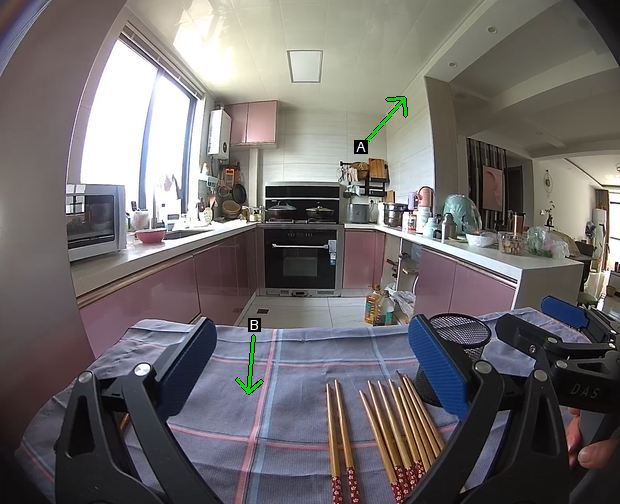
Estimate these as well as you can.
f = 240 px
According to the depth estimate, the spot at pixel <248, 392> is 25.8 cm from the camera.
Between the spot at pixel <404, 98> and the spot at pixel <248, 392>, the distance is 278.2 cm.
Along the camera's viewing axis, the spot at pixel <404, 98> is 205.7 cm out.
